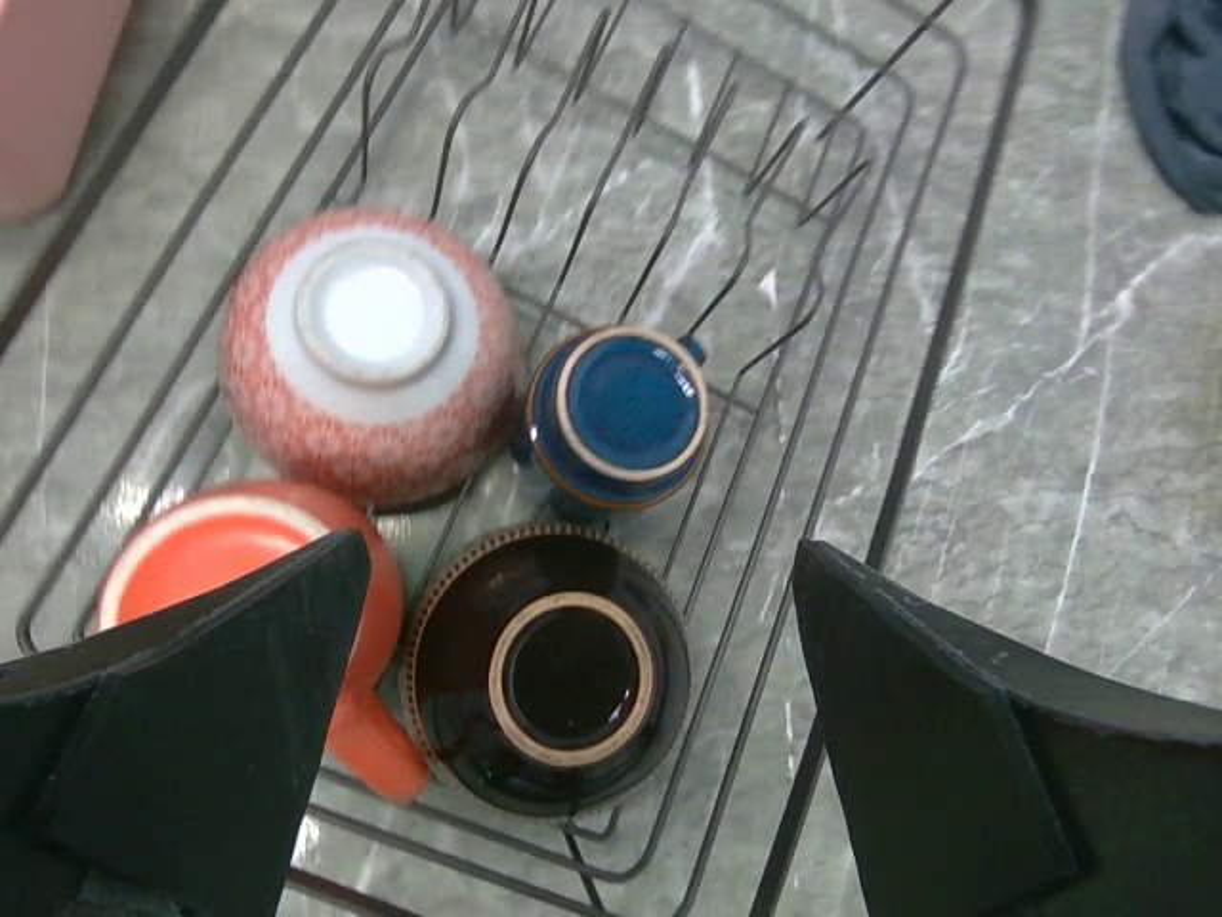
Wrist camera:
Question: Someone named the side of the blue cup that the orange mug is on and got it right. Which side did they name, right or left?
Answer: left

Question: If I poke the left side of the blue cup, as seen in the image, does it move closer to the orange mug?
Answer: no

